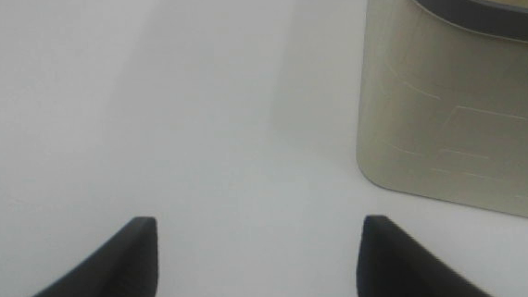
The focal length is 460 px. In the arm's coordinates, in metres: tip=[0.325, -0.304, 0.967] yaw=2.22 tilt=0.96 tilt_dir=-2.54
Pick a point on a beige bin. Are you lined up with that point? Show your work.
Beige bin: pixel (454, 100)
Spot straight below the gripper: below the image
Error right in the image ~ 0.138 m
Error up in the image ~ 0.140 m
Image right, in the arm's axes = (cos(yaw), sin(yaw)) = (cos(2.22), sin(2.22)) = (-0.605, 0.797)
Image up, in the arm's axes = (-sin(yaw), cos(yaw)) = (-0.797, -0.605)
Move = error right * image right + error up * image up = 0.138 * (-0.605, 0.797) + 0.140 * (-0.797, -0.605) = (-0.195, 0.025) m
Goal = tip + move = (0.325, -0.304) + (-0.195, 0.025) = (0.130, -0.279) m
Length of the move = sqrt((-0.195)**2 + 0.025**2) = 0.197 m
Lined up (within 0.02 m)? 0.197 >= 0.02, so no
